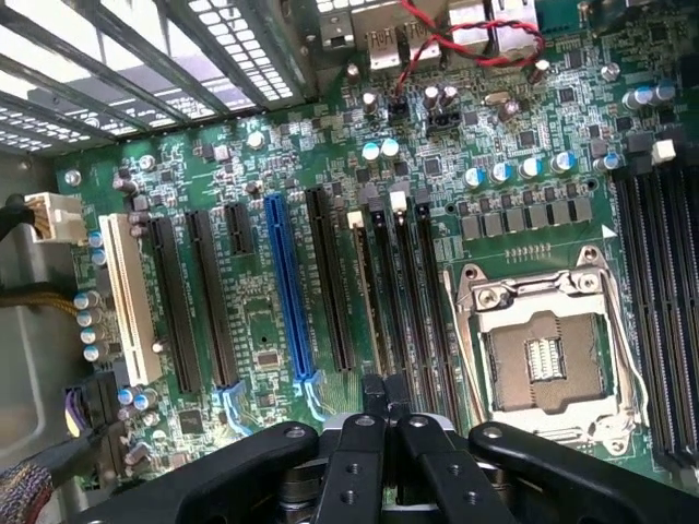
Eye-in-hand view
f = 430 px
The surface at (482,344) or the surface at (216,69), which one's closer? surface at (216,69)
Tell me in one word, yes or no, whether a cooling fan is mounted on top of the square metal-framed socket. No
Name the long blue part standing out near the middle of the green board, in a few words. A blue expansion slot.
Estimate the true distance between the empty CPU socket at (541,355) and the surface at (268,348). I need it in cm. Digits only. 13.5
So how far away from us is the empty CPU socket at (541,355) in this picture? I need it in cm. Digits only. 20.6
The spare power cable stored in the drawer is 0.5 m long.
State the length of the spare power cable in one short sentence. The spare power cable is 0.5 m long.
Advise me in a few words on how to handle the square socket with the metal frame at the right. Avoid touching its delicate contact pins.
